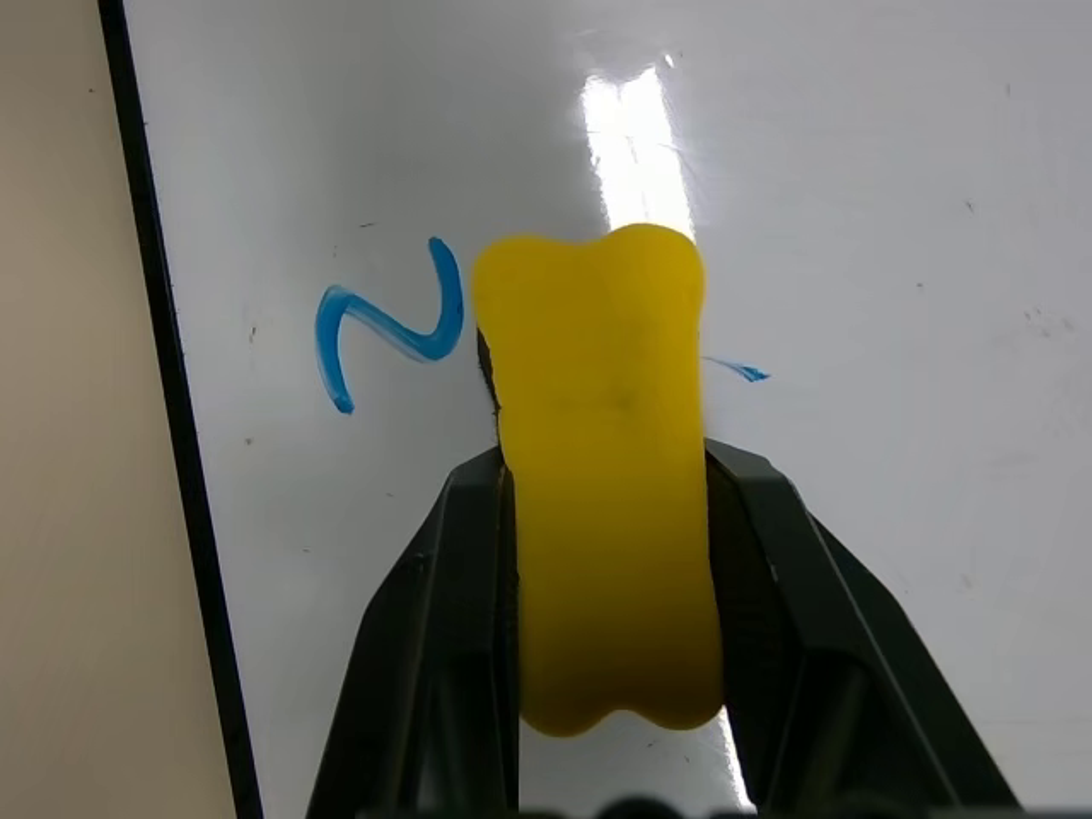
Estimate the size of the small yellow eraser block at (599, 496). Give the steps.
Physical span: about 5.8 cm
Endpoints: (585, 244), (612, 710)
Span in the image = sqrt((612 - 585)^2 + (710 - 244)^2) = 467 px
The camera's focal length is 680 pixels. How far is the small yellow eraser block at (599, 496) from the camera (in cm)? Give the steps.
Distance from the camera = focal length * physical span / span in the image = 680 * 5.8 / 467 = 8.4 cm
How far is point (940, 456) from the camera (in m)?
0.124
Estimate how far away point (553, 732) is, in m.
0.080
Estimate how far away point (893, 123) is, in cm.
12.5
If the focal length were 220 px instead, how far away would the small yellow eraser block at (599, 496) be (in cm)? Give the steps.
Distance from the camera = focal length * physical span / span in the image = 220 * 5.8 / 467 = 2.7 cm
